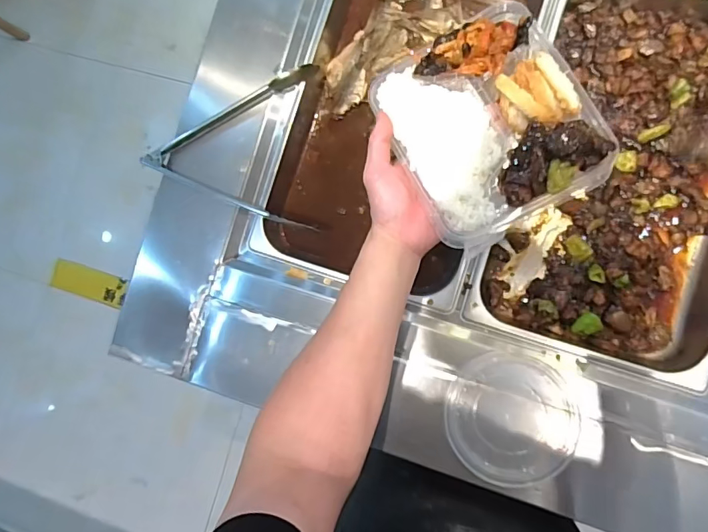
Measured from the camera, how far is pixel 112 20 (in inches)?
60.46

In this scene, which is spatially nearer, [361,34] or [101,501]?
[361,34]

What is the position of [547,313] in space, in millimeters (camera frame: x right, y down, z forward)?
(266, 66, 646)

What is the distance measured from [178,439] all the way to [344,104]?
120.3 cm

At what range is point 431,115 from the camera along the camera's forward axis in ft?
1.56

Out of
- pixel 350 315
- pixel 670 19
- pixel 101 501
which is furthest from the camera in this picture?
pixel 101 501

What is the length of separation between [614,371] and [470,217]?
0.33 meters

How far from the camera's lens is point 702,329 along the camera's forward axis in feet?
1.94

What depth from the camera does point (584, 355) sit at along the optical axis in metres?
0.60

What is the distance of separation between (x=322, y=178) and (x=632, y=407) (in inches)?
20.57

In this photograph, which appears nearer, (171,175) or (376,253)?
(376,253)

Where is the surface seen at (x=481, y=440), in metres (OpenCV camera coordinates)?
(0.169, 0.231, 0.620)

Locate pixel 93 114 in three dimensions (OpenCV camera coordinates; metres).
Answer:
(-0.868, -0.503, 1.560)

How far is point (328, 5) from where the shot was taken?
0.70 meters

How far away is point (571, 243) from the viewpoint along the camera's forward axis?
66.6 centimetres

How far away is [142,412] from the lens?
143.9cm

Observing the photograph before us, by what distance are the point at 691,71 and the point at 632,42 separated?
3.37 inches

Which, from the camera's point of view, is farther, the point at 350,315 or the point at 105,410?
the point at 105,410

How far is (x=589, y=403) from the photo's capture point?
23.69 inches

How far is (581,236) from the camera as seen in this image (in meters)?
0.66

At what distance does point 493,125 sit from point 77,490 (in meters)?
1.53

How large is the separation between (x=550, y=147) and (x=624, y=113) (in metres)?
0.32

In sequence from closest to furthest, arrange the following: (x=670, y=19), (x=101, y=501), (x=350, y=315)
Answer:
1. (x=350, y=315)
2. (x=670, y=19)
3. (x=101, y=501)
